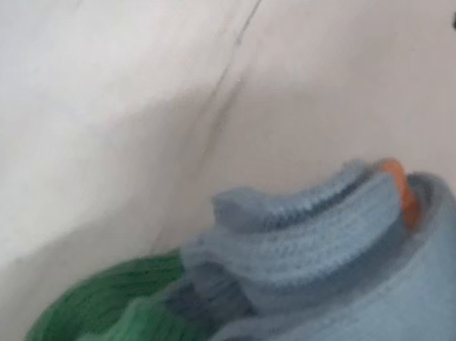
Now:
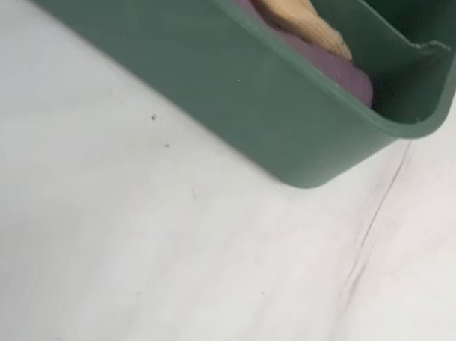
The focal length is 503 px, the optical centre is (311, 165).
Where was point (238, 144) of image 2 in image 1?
out of view
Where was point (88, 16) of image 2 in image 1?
out of view
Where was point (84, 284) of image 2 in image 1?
out of view
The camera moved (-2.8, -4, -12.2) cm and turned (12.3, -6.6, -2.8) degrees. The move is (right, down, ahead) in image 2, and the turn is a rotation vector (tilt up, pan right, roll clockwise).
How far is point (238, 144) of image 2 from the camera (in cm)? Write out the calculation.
Same point in image 1: out of view, so can't triangulate
Depth ≈ 23.6 cm
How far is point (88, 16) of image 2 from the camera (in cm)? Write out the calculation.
Same point in image 1: out of view, so can't triangulate
Depth ≈ 20.8 cm
